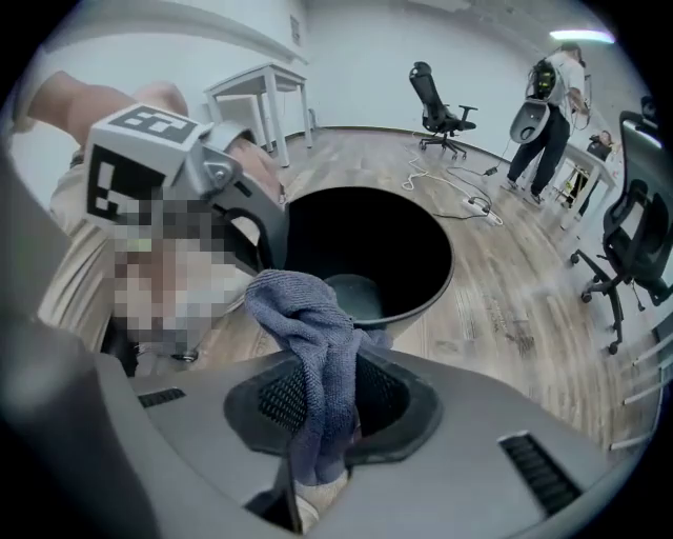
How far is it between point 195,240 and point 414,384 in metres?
0.197

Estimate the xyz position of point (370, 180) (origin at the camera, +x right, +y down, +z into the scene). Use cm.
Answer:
(22.4, -52.5, 88.7)

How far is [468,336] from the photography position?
1.016 ft

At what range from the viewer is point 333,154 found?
1.321 meters

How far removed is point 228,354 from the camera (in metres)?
0.313

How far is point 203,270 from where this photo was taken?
470 millimetres

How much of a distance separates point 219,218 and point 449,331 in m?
0.482

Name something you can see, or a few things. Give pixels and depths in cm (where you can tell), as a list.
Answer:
- blue-grey cloth (306, 315): 9.5 cm
- person (546, 106)

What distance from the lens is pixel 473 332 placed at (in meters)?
0.314

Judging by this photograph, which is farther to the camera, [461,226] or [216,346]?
[461,226]

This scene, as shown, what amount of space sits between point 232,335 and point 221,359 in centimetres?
6.6

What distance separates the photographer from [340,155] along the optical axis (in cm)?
128.9

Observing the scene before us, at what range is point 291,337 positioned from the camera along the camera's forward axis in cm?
8.9

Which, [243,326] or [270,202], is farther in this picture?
[243,326]

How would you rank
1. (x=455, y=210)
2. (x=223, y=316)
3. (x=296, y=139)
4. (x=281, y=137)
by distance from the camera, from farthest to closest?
(x=296, y=139) > (x=281, y=137) > (x=455, y=210) > (x=223, y=316)

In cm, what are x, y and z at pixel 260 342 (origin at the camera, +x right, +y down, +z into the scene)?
(-17.3, 17.9, 33.5)

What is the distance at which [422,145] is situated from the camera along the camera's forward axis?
65.20 inches
